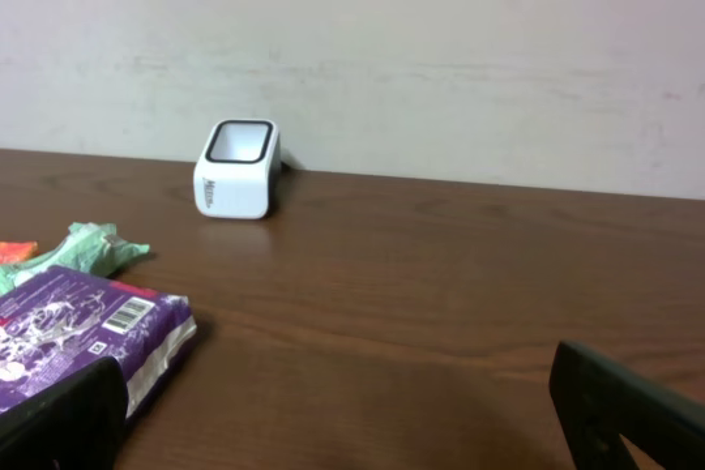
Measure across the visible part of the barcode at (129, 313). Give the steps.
Physical size: about 2.8 cm
Opposite edges: (112, 330), (143, 300)
Size in pixels = sqrt((143 - 112)^2 + (330 - 300)^2) = 43 px
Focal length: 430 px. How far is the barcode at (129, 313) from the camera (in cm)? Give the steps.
Depth = focal length * physical size / size in pixels = 430 * 2.8 / 43 = 28.0 cm
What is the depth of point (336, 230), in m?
0.477
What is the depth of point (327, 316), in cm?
35.7
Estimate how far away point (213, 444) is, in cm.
25.9
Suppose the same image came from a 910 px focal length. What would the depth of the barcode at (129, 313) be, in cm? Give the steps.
Depth = focal length * physical size / size in pixels = 910 * 2.8 / 43 = 59.3 cm
